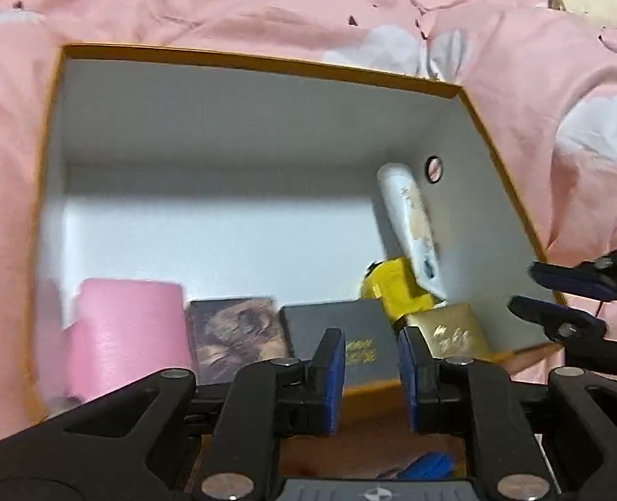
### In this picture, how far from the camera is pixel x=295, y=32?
About 46.6 cm.

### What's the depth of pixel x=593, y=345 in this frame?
About 19.5 cm.

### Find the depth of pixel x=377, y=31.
About 49.6 cm.

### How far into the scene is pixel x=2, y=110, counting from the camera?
About 27.4 cm.

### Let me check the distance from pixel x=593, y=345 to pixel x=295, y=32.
About 40.2 cm.

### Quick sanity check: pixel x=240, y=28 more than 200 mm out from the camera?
Yes.

